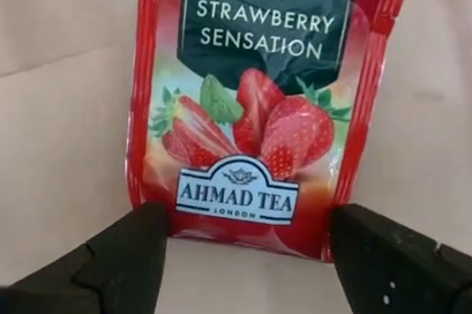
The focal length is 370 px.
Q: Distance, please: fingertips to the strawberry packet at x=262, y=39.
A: Estimated at 48 millimetres.
